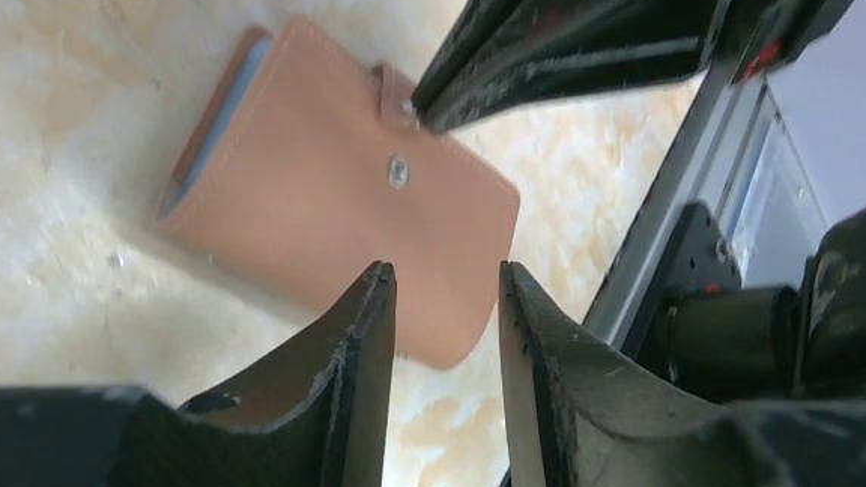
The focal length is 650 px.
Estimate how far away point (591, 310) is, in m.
0.317
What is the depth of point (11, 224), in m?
0.151
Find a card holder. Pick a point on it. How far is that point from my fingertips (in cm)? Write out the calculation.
Where the fingertips would meet: pixel (445, 279), depth ≈ 14.9 cm
Card holder: pixel (330, 190), depth ≈ 18.2 cm
Ahead = object depth - fingertip depth = 18.2 - 14.9 = 3.3 cm
Right of the fingertips ≈ -3.2 cm
Down from the fingertips ≈ -2.0 cm
Distance = √(ahead² + right² + down²) = √(3.3² + (-3.2)² + (-2.0)²) = 5.0 cm
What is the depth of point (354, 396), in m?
0.085
